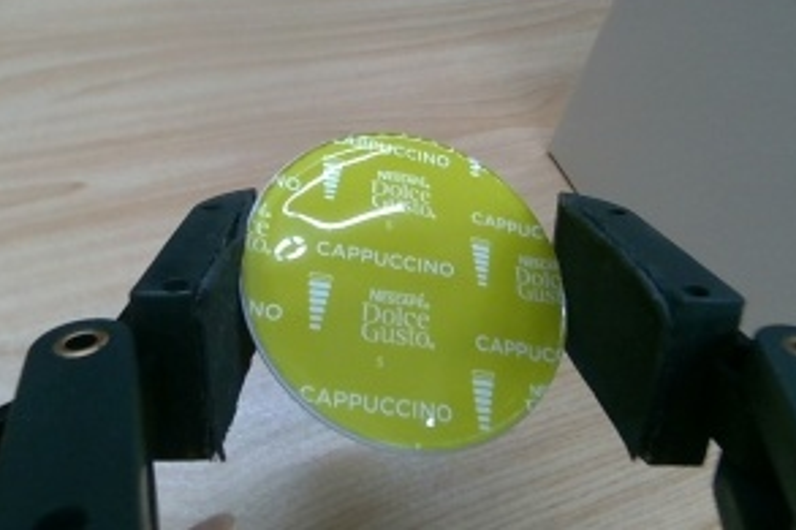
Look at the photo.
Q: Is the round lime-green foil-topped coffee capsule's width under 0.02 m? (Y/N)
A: N
